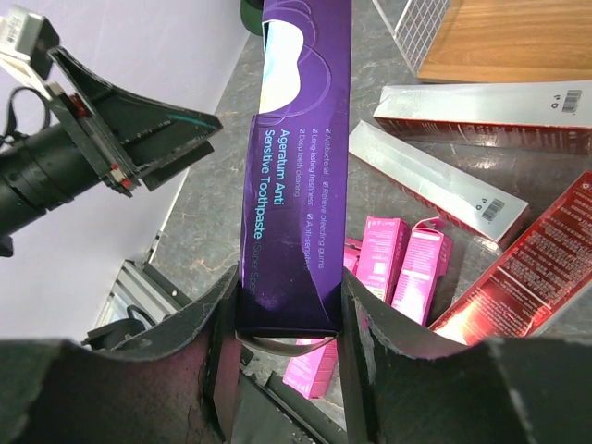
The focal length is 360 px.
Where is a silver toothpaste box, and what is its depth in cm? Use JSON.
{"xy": [546, 116], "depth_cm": 29.2}
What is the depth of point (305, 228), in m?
0.13
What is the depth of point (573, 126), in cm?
28.0
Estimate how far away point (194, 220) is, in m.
0.64
